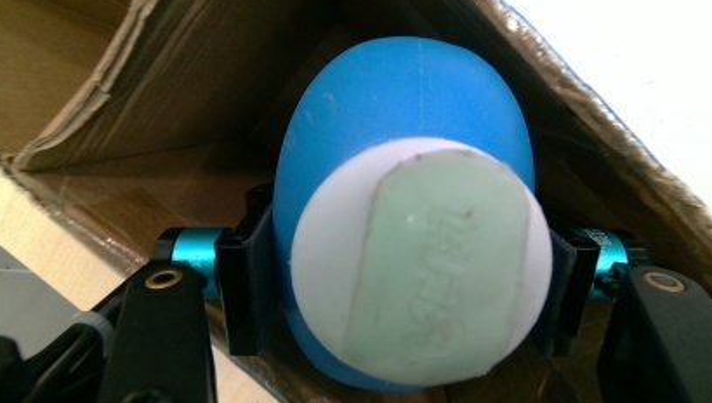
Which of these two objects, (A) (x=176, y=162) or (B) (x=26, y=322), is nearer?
(A) (x=176, y=162)

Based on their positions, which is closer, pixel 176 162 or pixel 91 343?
pixel 91 343

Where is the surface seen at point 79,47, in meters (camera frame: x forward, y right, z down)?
(0.152, -0.114, -0.063)

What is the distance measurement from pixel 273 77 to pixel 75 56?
0.274ft

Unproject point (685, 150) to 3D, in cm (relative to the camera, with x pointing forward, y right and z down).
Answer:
(22.9, 20.2, -3.1)

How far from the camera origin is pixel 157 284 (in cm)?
6.8

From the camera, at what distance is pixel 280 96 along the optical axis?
23.0cm

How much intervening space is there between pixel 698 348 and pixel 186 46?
119 millimetres

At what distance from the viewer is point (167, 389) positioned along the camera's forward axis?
4.9cm

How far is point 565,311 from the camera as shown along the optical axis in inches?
3.18

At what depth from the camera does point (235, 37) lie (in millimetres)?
119

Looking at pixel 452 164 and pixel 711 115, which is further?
pixel 711 115

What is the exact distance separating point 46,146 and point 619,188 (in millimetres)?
131

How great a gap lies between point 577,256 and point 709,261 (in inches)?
0.91

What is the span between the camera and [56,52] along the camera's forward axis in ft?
0.44

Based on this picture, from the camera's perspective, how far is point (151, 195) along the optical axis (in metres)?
0.11

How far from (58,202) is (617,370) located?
0.12 metres

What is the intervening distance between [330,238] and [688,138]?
0.27 m

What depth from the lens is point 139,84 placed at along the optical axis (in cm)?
8.9

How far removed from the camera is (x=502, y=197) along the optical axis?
6.2 centimetres

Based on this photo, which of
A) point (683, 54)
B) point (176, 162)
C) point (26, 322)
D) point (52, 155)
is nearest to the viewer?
point (52, 155)

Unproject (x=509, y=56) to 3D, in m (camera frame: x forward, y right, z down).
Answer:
(0.080, 0.033, -0.031)

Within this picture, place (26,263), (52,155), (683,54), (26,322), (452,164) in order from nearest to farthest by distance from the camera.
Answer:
(452,164) < (52,155) < (683,54) < (26,263) < (26,322)
